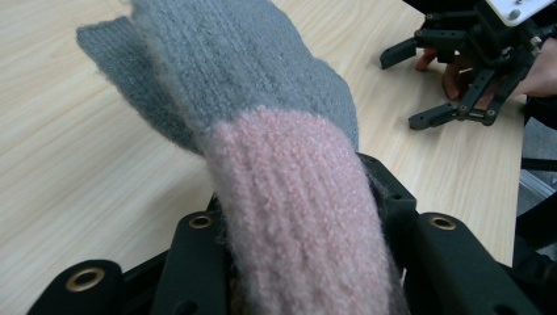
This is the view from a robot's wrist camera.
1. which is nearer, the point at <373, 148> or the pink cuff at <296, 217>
The pink cuff at <296, 217>
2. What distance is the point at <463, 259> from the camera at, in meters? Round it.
0.06 m
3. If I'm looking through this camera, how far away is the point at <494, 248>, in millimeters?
253 mm
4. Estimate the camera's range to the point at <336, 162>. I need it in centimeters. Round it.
8 cm
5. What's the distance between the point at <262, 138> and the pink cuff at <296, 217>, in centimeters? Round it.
2 cm
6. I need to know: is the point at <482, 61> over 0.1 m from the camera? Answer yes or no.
Yes
